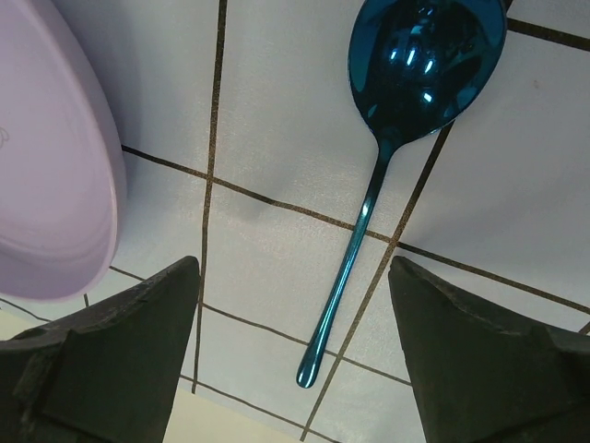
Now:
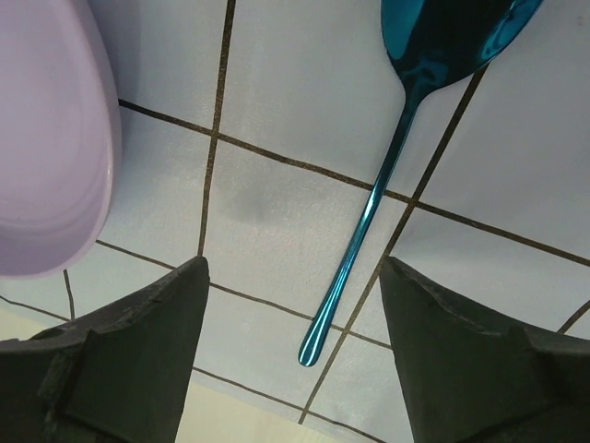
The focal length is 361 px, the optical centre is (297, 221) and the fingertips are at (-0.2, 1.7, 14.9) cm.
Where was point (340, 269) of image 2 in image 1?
[330, 299]
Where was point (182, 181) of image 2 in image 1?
[183, 217]
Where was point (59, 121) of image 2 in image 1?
[74, 164]
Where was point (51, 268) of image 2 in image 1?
[72, 292]
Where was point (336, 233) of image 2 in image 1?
[324, 268]
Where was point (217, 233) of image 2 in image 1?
[216, 264]
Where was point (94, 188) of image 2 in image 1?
[106, 223]
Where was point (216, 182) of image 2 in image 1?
[213, 219]
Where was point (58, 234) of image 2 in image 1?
[77, 262]
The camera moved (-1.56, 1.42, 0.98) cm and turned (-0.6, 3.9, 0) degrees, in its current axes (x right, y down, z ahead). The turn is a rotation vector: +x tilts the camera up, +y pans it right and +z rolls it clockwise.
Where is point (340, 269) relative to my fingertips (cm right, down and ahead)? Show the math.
In image 1: (330, 299)
Lens distortion: small
Corrected for the turn = (330, 299) rotated by (0.6, -3.9, 0) degrees = (305, 295)
Shift in x = 305 − 340 = -35 px
Pixels from centre = 305 − 297 = 8 px
Depth = (focal length × move right − pixels from centre × move ahead) / shift = (361 × (-1.56) − 8 × 0.98) / (-35) = (-563.16 − 7.84) / (-35) = -571 / (-35) = 16.3 cm
Right of the camera = (x − centre x) × depth / focal length = (340 − 297) × 16.3 / 361 = 1.9 cm
Down from the camera = (y − centre y) × depth / focal length = (269 − 221) × 16.3 / 361 = 2.2 cm
Offset = (right, down, depth) − fingertips = (1.9, 2.2, 16.3) − (-0.2, 1.7, 14.9) = (2.1, 0.5, 1.4) cm
Between the fingers? maybe
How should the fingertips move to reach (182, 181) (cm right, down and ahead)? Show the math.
In image 1: (183, 217)
Lens distortion: small
Corrected for the turn = (183, 217) rotated by (0.6, -3.9, 0) degrees = (155, 213)
Shift in y = 213 − 181 = 32 px
Pixels from centre = 213 − 221 = -8 px
Depth = (focal length × move down − pixels from centre × move ahead) / shift = (361 × 1.42 − (-8) × 0.98) / 32 = (512.62 − (-7.84)) / 32 = 520.46 / 32 = 16.3 cm
Right of the camera = (x − centre x) × depth / focal length = (182 − 297) × 16.3 / 361 = -5.2 cm
Down from the camera = (y − centre y) × depth / focal length = (181 − 221) × 16.3 / 361 = -1.8 cm
Offset = (right, down, depth) − fingertips = (-5.2, -1.8, 16.3) − (-0.2, 1.7, 14.9) = (-5.0, -3.5, 1.4) cm
Between the fingers? no
